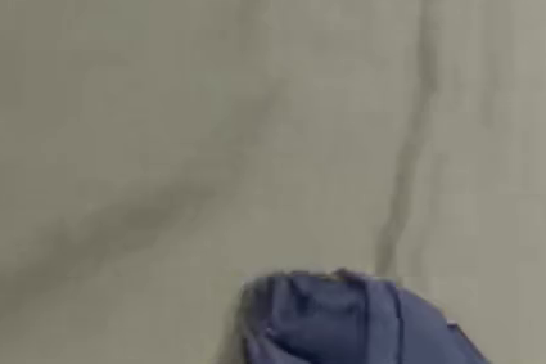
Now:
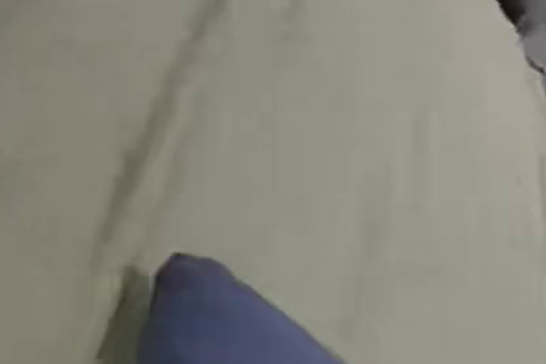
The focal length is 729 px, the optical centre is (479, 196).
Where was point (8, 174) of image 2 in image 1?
[286, 260]
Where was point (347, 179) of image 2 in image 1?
out of view
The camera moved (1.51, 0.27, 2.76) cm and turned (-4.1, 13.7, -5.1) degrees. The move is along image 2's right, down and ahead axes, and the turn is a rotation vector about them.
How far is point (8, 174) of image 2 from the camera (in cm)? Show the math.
Same point in image 1: (286, 260)
Lens distortion: too large to triangulate
Depth ≈ 16.0 cm
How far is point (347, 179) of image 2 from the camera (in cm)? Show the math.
Same point in image 1: out of view, so can't triangulate
Depth ≈ 35.7 cm
